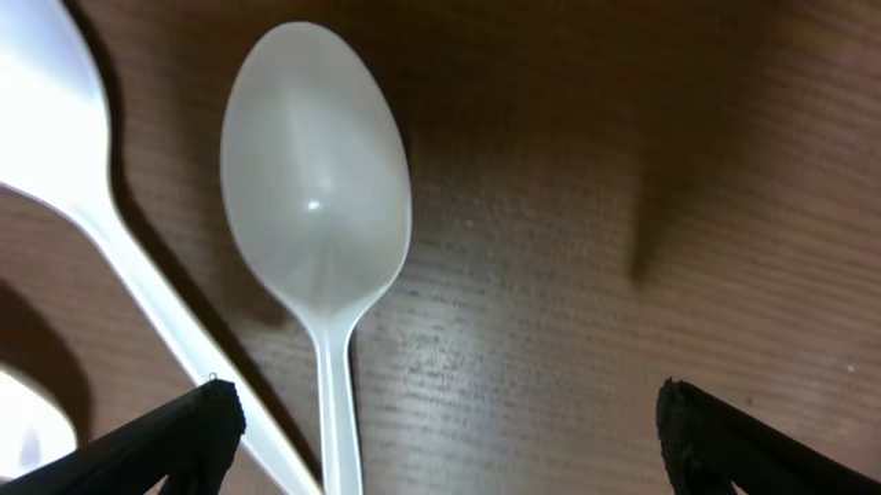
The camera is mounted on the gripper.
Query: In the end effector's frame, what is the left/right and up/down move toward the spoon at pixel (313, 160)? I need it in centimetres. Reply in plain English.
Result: In gripper coordinates, pointing the fingers straight at the spoon at pixel (313, 160) calls for a shift of 2.8 cm left and 4.7 cm up.
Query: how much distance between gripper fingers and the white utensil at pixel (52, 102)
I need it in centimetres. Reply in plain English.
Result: It measures 9.9 cm.
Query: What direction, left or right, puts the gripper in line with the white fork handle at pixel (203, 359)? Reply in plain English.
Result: For the white fork handle at pixel (203, 359), it's left.
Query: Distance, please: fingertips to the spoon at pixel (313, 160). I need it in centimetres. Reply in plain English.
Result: About 6.0 cm from the spoon at pixel (313, 160).
